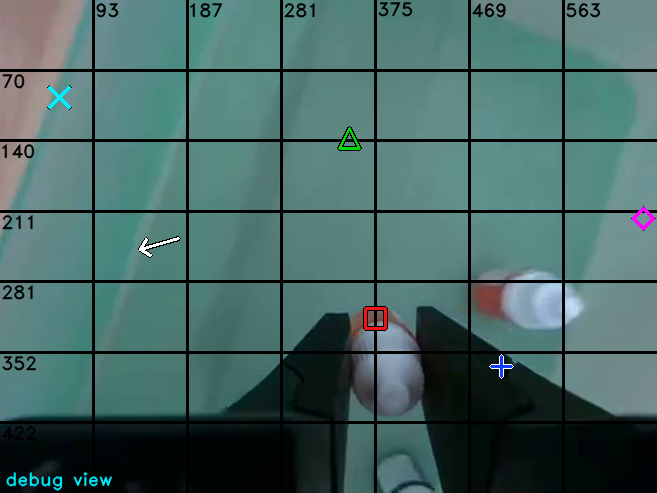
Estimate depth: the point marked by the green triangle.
About 6.6 inches
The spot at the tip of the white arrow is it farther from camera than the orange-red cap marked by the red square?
Yes
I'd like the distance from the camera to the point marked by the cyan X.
About 6.2 inches
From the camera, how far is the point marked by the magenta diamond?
About 6.9 inches
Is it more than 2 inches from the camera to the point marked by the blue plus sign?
Yes
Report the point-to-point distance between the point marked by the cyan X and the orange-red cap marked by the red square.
About 5.5 inches
